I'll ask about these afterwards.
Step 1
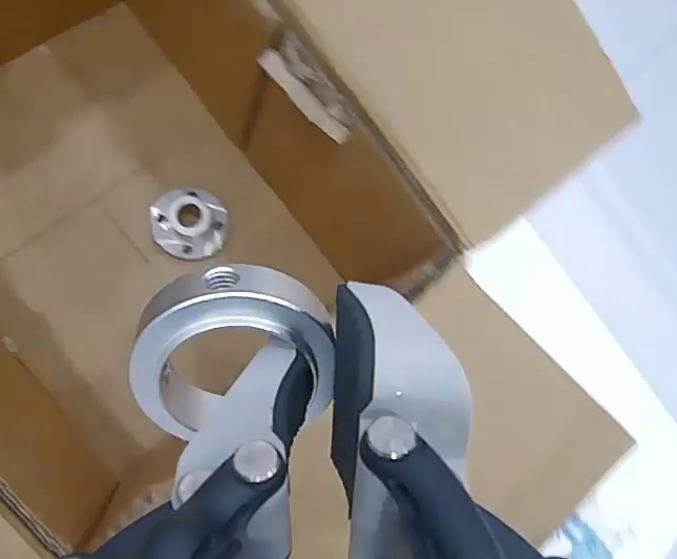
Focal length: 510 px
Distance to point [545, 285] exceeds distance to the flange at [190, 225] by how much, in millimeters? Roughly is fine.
97
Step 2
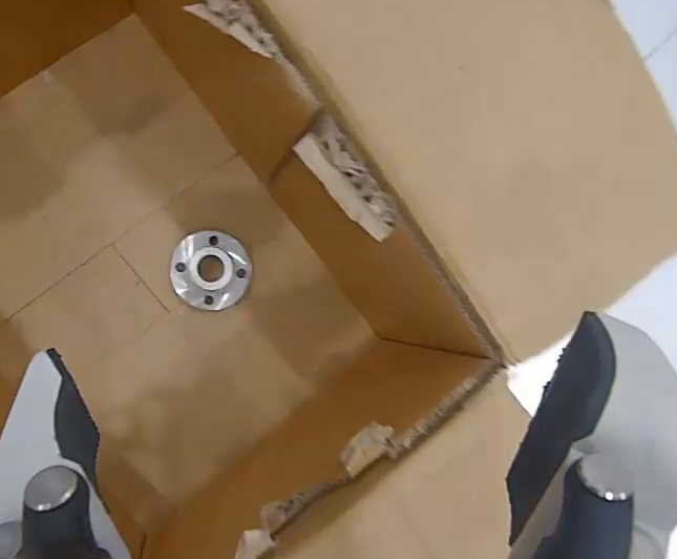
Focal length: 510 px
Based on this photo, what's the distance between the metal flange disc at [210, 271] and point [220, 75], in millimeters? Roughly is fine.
130
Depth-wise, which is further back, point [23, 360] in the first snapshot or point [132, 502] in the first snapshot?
point [23, 360] in the first snapshot
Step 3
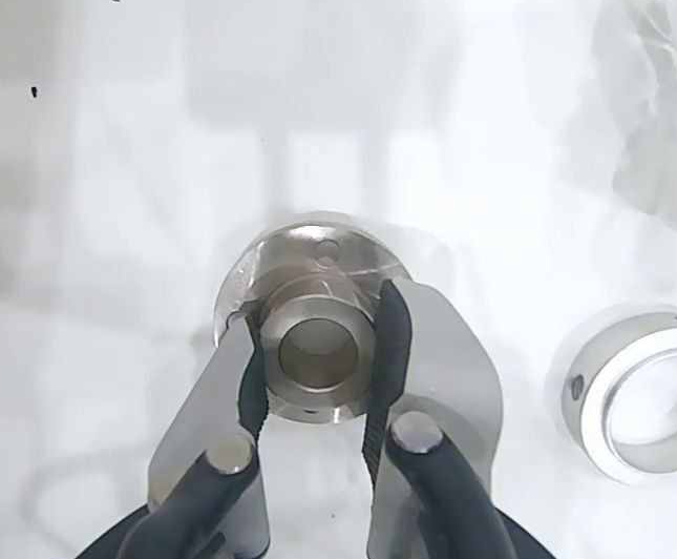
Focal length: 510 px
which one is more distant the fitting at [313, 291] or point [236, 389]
fitting at [313, 291]
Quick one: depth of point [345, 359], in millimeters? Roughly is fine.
130
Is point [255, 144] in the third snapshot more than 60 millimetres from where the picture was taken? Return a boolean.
True
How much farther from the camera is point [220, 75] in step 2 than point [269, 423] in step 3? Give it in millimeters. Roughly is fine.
135
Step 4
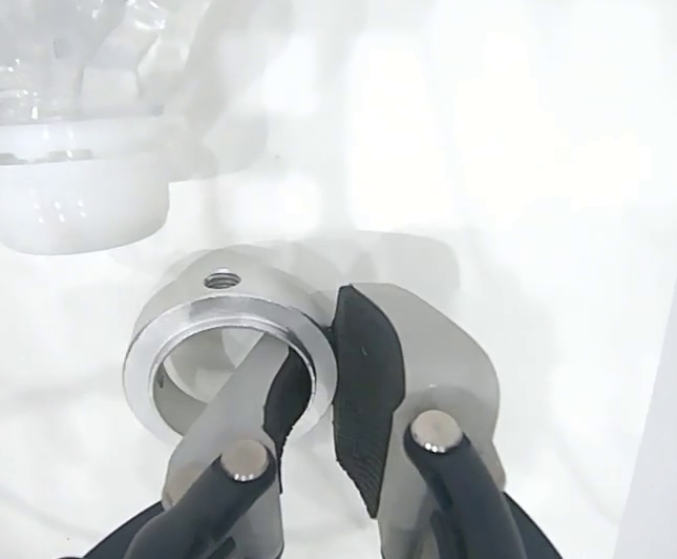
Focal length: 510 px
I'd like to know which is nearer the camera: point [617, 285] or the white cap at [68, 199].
white cap at [68, 199]
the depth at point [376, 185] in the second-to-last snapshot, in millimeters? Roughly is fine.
140
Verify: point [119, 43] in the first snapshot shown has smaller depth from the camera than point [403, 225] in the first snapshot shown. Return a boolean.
False
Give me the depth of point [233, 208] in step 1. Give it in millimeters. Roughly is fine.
389
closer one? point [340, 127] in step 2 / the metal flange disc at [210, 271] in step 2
point [340, 127] in step 2
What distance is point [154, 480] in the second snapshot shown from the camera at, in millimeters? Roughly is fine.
347
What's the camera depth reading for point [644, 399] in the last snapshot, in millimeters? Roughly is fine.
131
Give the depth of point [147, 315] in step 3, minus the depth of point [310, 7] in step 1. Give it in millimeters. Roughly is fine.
-100
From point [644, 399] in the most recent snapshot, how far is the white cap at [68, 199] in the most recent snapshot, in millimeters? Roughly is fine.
139
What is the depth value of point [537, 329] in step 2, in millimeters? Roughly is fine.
242
